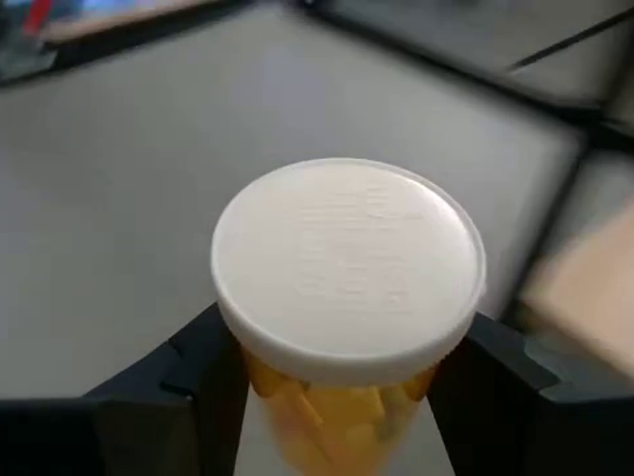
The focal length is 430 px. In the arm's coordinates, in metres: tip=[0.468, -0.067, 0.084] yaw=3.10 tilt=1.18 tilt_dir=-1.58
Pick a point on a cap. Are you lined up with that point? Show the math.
Cap: at (346, 271)
Spot straight below the gripper: (343, 309)
Gap right in the picture ~ 0.000 m
Gap up in the picture ~ -0.017 m, ignoring height (the point only appears above the landing spot because of the viewpoint)
Picture right, in the arm's axes = (cos(yaw), sin(yaw)) = (cos(3.10), sin(3.10)) = (-0.999, 0.042)
Picture up, in the arm's axes = (-sin(yaw), cos(yaw)) = (-0.042, -0.999)
Move = gap right * picture right + gap up * picture up = 0.000 * (-0.999, 0.042) + (-0.017) * (-0.042, -0.999) = (0.001, 0.017) m
Target = tip + move = (0.468, -0.067) + (0.001, 0.017) = (0.469, -0.050) m
Length of the move = sqrt(0.001**2 + 0.017**2) = 0.017 m
Lined up (within 0.02 m)? 0.017 < 0.02, so yes
